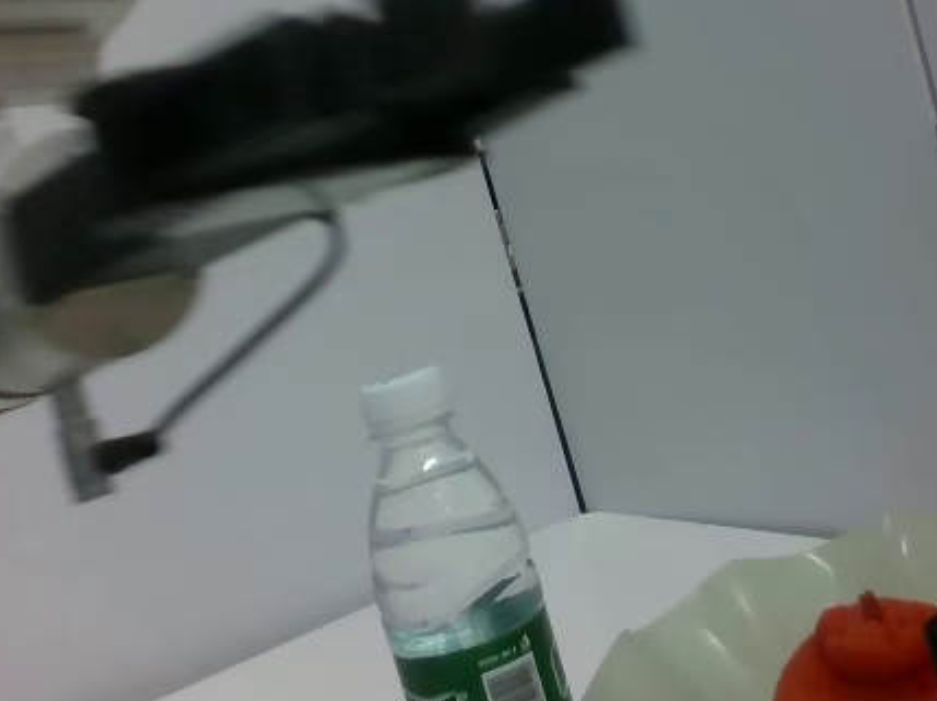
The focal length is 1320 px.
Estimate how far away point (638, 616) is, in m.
0.705
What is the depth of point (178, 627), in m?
0.838
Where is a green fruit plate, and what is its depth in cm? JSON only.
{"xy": [719, 649], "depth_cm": 52.8}
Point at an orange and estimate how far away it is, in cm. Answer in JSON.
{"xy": [861, 671], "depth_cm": 42.1}
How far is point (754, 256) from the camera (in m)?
0.743
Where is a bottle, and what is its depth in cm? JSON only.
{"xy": [457, 616], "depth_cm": 47.5}
